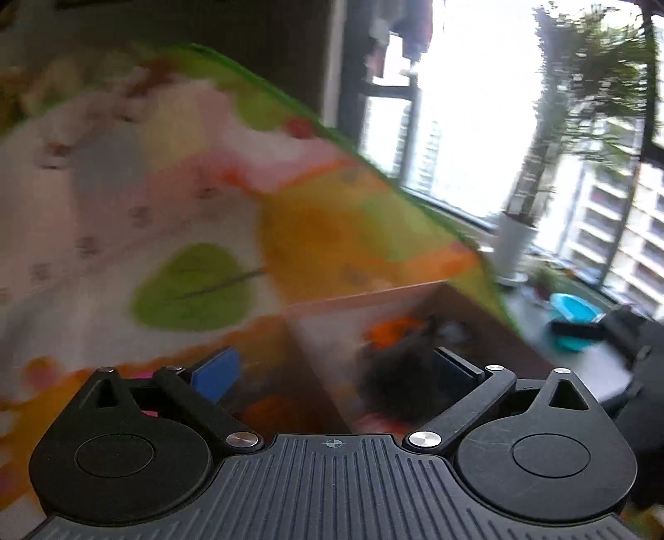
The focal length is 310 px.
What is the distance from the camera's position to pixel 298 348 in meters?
0.23

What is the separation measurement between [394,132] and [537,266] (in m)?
1.89

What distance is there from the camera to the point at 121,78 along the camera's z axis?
12.56 inches

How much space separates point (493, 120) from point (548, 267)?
1.25 m

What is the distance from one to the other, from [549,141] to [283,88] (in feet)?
4.97

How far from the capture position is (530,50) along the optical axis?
148.2 cm

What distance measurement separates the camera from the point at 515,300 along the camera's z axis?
1.59m

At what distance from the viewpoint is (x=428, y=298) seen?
0.33 m

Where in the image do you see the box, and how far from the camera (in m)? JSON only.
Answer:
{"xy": [332, 332], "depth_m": 0.277}

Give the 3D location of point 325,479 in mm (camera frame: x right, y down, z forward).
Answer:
(-1, 39, 49)

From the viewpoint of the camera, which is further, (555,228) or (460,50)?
(460,50)

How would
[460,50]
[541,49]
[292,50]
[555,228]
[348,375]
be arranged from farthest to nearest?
[460,50], [555,228], [541,49], [292,50], [348,375]

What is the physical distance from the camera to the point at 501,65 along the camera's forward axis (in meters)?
1.73

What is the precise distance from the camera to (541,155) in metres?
1.40

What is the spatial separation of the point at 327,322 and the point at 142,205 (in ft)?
0.99

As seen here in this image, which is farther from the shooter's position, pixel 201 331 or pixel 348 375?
pixel 201 331

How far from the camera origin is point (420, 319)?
0.33 m

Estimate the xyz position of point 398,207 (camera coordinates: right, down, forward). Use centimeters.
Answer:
(9.7, -9.9, 44.7)

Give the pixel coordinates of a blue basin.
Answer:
(573,316)
